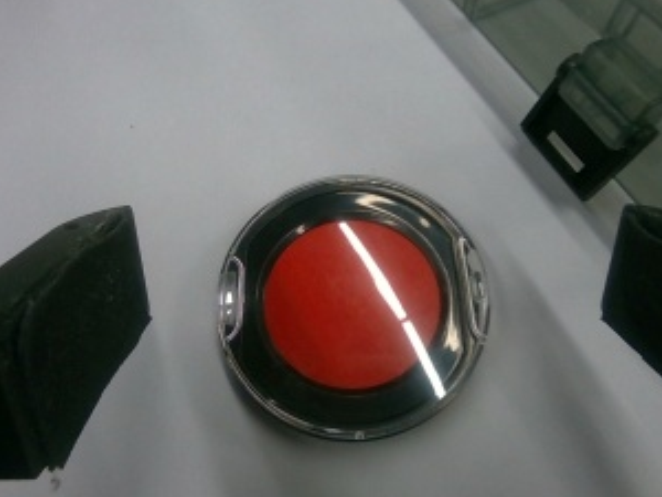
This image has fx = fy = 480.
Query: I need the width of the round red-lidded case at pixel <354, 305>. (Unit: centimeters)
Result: roughly 6.2 cm
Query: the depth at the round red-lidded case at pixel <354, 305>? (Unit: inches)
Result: roughly 4.3 in
